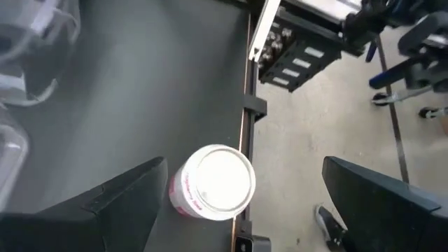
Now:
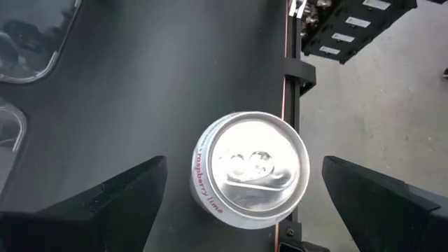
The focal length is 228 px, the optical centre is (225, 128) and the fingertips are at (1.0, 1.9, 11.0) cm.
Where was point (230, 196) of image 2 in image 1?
[207, 199]
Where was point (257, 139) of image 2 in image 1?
[225, 165]
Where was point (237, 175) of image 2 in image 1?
[212, 186]
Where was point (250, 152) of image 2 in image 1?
[221, 175]
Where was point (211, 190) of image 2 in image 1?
[195, 195]
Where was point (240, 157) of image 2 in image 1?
[214, 176]
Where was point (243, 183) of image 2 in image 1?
[216, 191]
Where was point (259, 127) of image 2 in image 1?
[227, 157]
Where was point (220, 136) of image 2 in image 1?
[202, 161]
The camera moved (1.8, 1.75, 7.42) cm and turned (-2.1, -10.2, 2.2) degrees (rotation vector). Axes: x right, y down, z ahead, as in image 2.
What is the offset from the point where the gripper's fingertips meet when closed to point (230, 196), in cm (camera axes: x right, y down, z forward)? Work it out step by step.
Match in image 1: (207, 199)
Lens distortion: small
Corrected for the turn = (207, 199) rotated by (2.1, 10.2, -2.2) degrees = (250, 190)
Shift in x = 250 − 230 = 20 px
Pixels from centre = 250 − 225 = 25 px
Depth = (focal length × move right − pixels from centre × move ahead) / shift = (228 × 1.8 − 25 × 7.42) / 20 = (410.4 − 185.5) / 20 = 224.9 / 20 = 11.2 cm
Right of the camera = (x − centre x) × depth / focal length = (230 − 225) × 11.2 / 228 = 0.2 cm
Down from the camera = (y − centre y) × depth / focal length = (196 − 128) × 11.2 / 228 = 3.3 cm
Offset = (right, down, depth) − fingertips = (0.2, 3.3, 11.2) − (1.0, 1.9, 11.0) = (-0.8, 1.4, 0.2) cm
Between the fingers? maybe
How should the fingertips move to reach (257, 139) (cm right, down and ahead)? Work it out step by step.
Match in image 1: (225, 165)
Lens distortion: small
Corrected for the turn = (225, 165) rotated by (2.1, 10.2, -2.2) degrees = (267, 156)
Shift in y = 156 − 139 = 17 px
Pixels from centre = 156 − 128 = 28 px
Depth = (focal length × move down − pixels from centre × move ahead) / shift = (228 × 1.75 − 28 × 7.42) / 17 = (399 − 207.76) / 17 = 191.24 / 17 = 11.2 cm
Right of the camera = (x − centre x) × depth / focal length = (257 − 225) × 11.2 / 228 = 1.6 cm
Down from the camera = (y − centre y) × depth / focal length = (139 − 128) × 11.2 / 228 = 0.5 cm
Offset = (right, down, depth) − fingertips = (1.6, 0.5, 11.2) − (1.0, 1.9, 11.0) = (0.6, -1.4, 0.2) cm
Between the fingers? maybe
